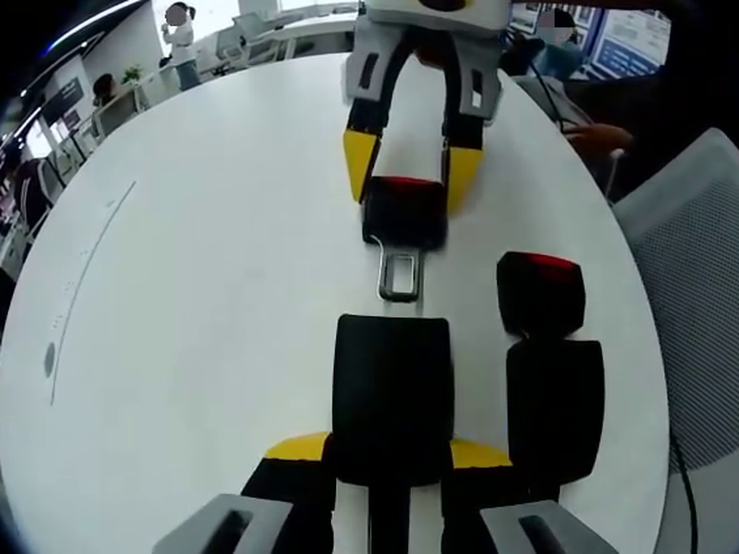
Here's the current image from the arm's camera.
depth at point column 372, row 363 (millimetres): 105
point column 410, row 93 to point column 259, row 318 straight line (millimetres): 331
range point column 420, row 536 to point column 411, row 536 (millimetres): 5
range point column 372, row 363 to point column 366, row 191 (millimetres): 118
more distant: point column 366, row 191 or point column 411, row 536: point column 366, row 191
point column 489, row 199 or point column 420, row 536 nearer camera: point column 420, row 536
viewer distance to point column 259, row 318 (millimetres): 157
